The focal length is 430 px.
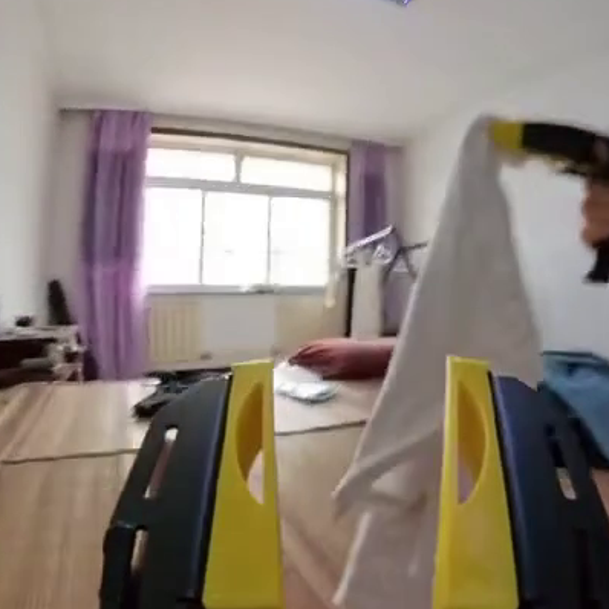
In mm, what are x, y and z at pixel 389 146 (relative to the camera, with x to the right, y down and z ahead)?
(1200, -2355, 6135)

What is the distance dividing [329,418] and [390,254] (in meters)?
3.10

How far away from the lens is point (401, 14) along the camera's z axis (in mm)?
3404

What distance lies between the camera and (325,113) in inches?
206.79

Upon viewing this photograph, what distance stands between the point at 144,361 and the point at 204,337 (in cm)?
77.1

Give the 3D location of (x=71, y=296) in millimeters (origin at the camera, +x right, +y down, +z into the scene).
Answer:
(-2620, -149, 4543)

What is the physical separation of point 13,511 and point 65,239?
4.39 metres

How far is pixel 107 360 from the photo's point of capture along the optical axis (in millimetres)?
4587

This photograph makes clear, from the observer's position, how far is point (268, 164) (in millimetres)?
5659

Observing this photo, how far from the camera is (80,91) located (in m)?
4.21

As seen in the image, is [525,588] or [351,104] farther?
[351,104]

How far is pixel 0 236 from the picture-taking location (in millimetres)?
3059

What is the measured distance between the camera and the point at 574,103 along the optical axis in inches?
139.27

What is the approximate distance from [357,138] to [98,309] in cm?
404.1

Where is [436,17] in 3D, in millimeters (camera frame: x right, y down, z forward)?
(1108, -2637, 3378)

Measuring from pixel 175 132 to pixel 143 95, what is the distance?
642 mm

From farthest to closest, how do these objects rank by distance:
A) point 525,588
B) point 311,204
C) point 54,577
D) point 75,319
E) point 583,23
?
point 311,204, point 75,319, point 583,23, point 54,577, point 525,588

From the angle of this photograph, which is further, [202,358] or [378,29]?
[202,358]

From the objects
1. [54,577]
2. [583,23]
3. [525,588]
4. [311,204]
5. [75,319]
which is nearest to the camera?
[525,588]

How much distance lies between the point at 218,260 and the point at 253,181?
1144 millimetres

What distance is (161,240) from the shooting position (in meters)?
5.09

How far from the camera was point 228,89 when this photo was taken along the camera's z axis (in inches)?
180.49
